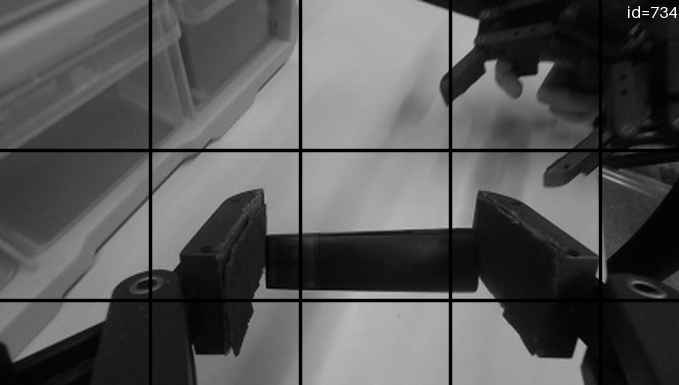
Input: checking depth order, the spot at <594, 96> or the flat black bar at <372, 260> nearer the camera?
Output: flat black bar at <372, 260>
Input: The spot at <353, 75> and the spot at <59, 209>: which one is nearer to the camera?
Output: spot at <59, 209>
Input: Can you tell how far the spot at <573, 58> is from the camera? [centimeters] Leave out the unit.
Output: 22.4
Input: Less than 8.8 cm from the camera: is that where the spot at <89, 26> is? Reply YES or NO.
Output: NO.
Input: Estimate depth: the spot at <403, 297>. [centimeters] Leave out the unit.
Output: 21.2
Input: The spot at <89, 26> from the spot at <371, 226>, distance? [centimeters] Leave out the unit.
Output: 18.2
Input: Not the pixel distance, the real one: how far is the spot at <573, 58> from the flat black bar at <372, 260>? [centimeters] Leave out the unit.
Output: 22.6
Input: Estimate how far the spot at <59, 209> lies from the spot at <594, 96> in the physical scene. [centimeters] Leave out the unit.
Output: 33.2
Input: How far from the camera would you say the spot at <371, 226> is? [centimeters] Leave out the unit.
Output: 23.8
